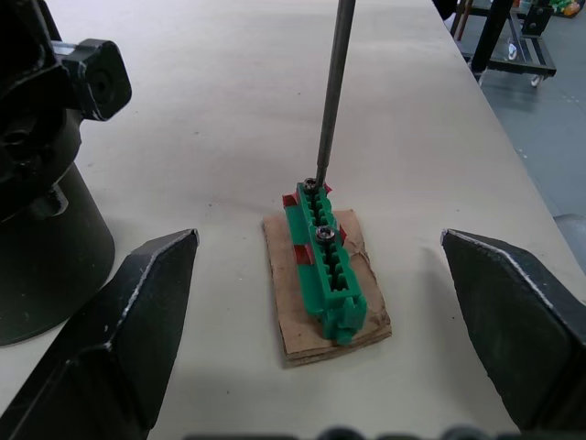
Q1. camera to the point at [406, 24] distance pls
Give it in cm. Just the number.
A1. 26.1

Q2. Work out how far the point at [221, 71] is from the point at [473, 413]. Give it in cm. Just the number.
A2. 19.0

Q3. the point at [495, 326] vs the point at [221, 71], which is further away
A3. point at [221, 71]

